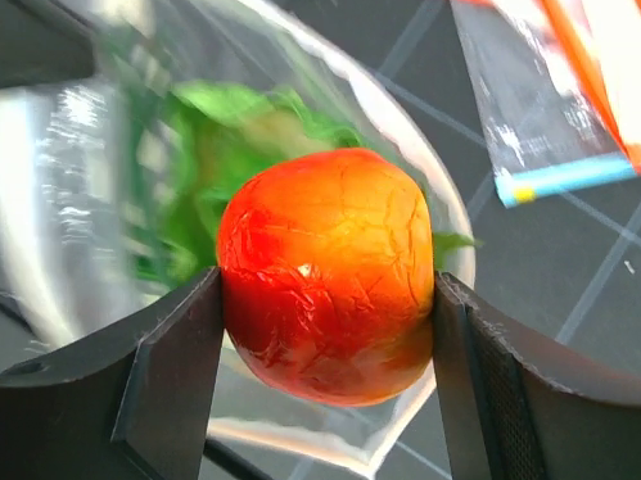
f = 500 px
camera depth of point (635, 311):
35.3 centimetres
distance camera to point (21, 98):
13.9 centimetres
point (496, 268) camera depth:
36.0 centimetres
farther item, point (635, 252) vs point (279, 316):
Point (635, 252)
